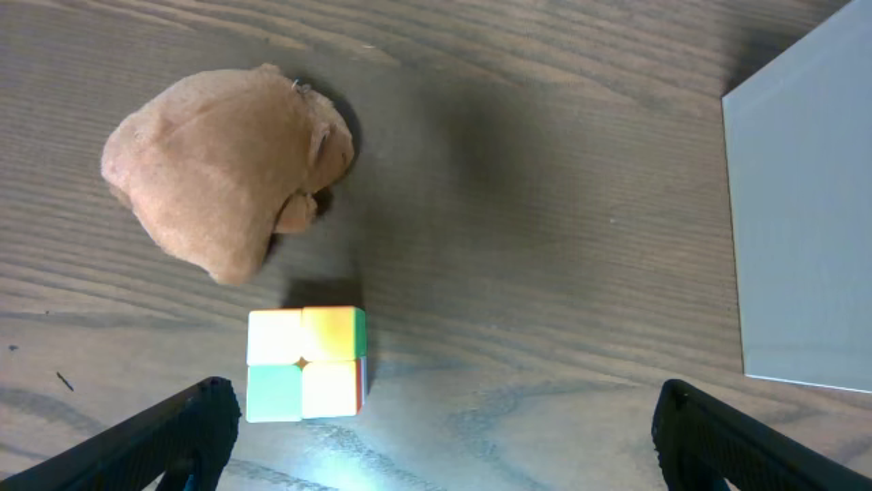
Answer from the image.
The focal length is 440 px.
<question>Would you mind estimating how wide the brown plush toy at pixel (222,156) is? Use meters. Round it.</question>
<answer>0.10 meters</answer>
